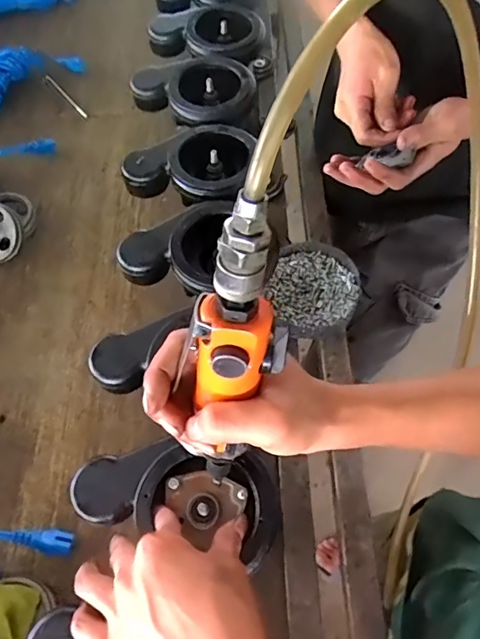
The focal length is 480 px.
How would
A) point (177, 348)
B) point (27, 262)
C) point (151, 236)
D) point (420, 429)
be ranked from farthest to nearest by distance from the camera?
point (27, 262) > point (151, 236) > point (420, 429) > point (177, 348)

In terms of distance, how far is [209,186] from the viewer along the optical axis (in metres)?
0.558

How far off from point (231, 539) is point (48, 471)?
12.85 inches

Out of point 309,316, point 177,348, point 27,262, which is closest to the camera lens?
point 177,348

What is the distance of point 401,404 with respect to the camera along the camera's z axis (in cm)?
31.0

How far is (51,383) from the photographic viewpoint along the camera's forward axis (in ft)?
2.119

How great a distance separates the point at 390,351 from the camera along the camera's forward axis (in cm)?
72.8

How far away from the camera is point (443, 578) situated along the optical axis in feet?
1.326

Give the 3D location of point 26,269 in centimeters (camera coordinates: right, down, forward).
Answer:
(-32.4, -7.7, 72.6)

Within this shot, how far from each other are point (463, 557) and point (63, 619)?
1.059ft

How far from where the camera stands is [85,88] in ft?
3.092

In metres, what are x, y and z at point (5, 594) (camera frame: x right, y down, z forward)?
(-0.241, 0.282, 0.490)

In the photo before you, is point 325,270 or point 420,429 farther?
point 325,270

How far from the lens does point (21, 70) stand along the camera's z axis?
0.939 m

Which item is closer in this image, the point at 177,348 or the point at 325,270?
the point at 177,348

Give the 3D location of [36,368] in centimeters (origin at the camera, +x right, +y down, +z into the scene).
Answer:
(-27.9, 6.7, 65.7)

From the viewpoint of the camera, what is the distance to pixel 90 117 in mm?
914

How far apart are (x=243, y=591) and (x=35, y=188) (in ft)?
2.394

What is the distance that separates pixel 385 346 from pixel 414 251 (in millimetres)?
148

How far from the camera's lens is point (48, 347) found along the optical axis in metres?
0.670

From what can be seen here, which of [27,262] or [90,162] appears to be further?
[90,162]

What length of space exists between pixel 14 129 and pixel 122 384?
2.332 feet

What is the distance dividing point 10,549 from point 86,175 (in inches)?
23.39
